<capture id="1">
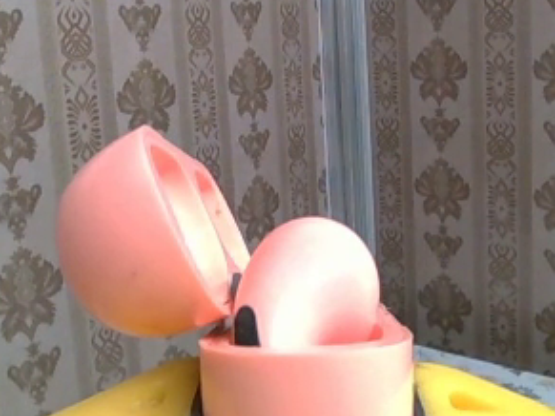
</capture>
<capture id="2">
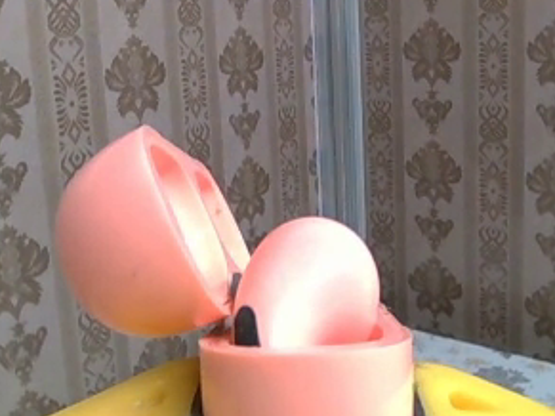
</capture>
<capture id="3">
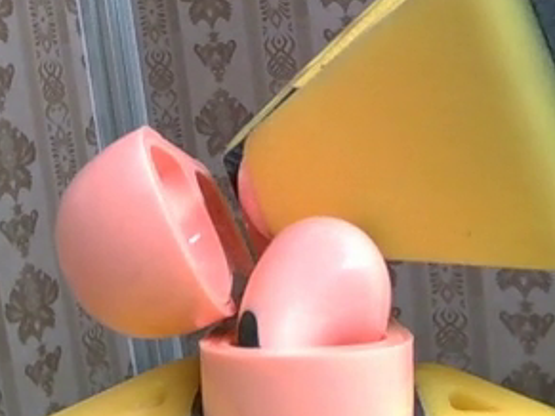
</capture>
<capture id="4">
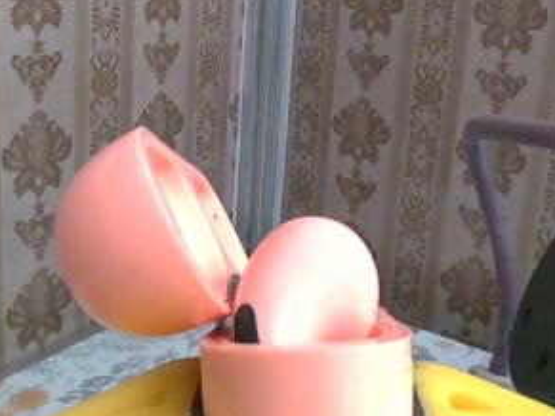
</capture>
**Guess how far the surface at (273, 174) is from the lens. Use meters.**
0.840 metres

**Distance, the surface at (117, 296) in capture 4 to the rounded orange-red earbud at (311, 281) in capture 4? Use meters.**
0.024 metres

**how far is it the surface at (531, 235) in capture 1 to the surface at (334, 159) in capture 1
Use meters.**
0.242 metres

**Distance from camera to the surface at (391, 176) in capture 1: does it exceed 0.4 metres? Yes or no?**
Yes

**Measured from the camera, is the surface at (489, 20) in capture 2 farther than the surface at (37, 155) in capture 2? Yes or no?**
Yes

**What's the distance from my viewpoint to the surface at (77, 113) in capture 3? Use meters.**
0.754 metres

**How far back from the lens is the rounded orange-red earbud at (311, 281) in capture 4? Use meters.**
0.086 metres

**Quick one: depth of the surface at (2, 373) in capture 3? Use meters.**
0.671 metres

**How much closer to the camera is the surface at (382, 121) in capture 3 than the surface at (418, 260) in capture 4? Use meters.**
0.697 metres

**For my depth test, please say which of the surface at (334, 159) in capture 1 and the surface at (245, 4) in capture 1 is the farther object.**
The surface at (334, 159) in capture 1

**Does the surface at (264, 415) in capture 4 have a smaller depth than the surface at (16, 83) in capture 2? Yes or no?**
Yes

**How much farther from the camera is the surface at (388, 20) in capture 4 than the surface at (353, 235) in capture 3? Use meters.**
0.649 metres

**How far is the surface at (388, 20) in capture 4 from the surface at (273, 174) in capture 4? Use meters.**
0.219 metres

